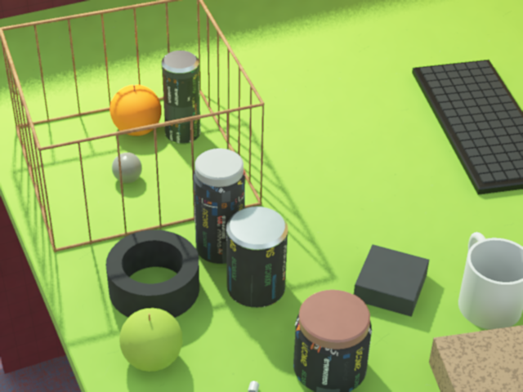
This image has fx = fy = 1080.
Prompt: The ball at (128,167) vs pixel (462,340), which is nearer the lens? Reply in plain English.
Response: The ball at (128,167) and pixel (462,340) differ in depth, and the closer of them is pixel (462,340).

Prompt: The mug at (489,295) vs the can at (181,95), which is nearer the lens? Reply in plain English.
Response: The mug at (489,295) and the can at (181,95) differ in depth, and the closer of them is the mug.

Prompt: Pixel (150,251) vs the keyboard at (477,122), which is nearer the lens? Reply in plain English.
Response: Pixel (150,251) and the keyboard at (477,122) differ in depth, and the closer of them is pixel (150,251).

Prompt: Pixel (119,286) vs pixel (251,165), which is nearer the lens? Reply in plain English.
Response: Pixel (119,286) and pixel (251,165) differ in depth, and the closer of them is pixel (119,286).

